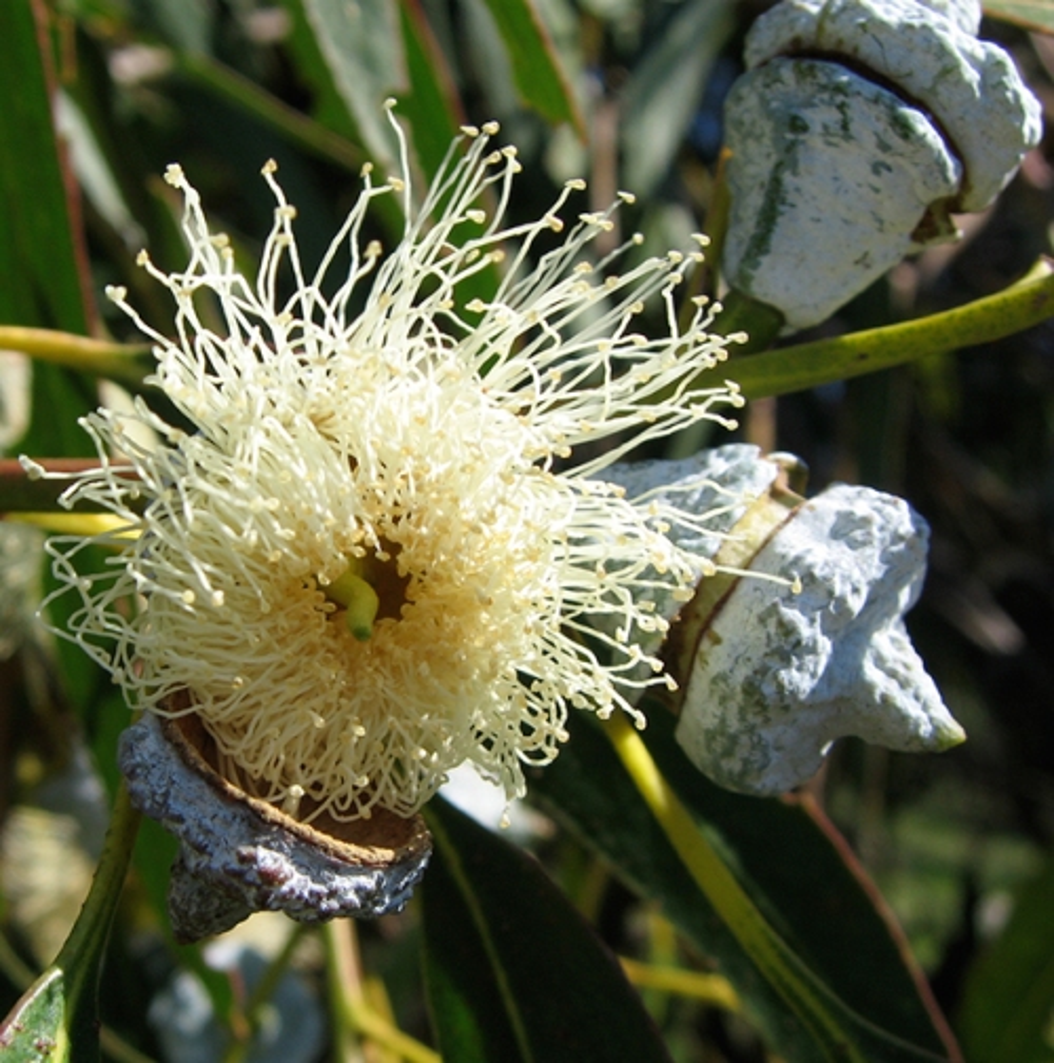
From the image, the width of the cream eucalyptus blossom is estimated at 4.3cm.
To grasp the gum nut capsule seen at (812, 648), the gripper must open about 2.1cm.
